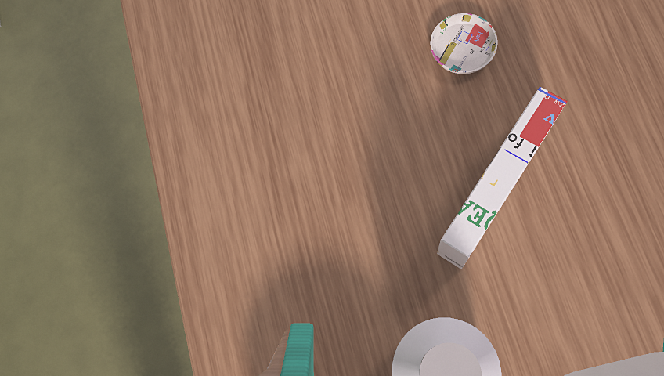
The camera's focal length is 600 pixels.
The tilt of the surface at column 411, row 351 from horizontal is 55 degrees.
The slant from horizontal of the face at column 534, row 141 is 1 degree.
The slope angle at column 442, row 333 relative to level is 55 degrees.
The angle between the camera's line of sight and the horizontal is 73 degrees.
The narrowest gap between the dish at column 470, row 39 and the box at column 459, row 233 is 5cm.
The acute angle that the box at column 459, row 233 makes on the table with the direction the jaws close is 56 degrees.
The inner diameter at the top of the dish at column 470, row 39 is 5cm.
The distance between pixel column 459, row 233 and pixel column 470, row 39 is 17cm.
